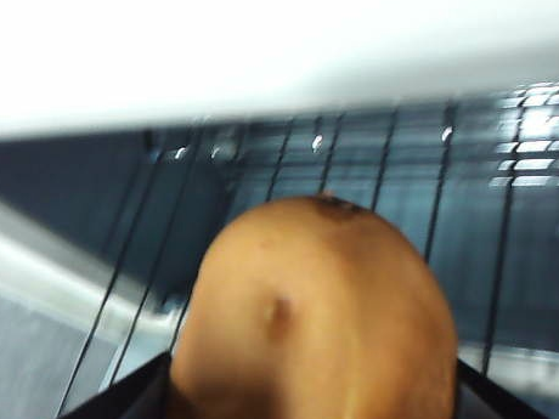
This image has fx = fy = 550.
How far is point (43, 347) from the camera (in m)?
0.360
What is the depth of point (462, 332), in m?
0.220
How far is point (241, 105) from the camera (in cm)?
8.0
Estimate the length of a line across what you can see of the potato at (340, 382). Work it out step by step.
True size: about 5.5 cm
Edge pixels: (170, 365), (453, 394)
Size in pixels = sqrt((453 - 170)^2 + (394 - 365)^2) = 284 px
